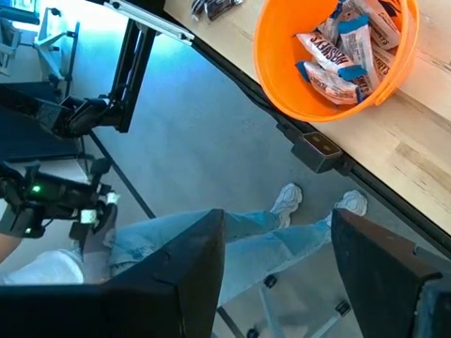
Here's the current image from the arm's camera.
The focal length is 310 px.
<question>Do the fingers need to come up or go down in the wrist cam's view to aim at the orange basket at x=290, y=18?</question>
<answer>up</answer>
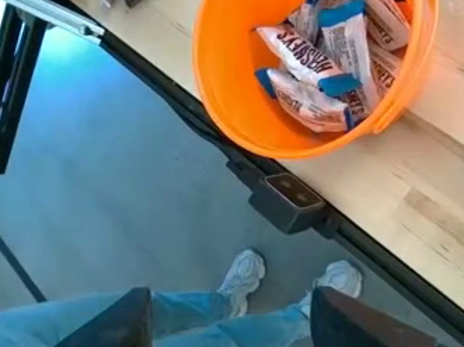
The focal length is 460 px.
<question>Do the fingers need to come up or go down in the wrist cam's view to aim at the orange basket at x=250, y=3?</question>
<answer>up</answer>
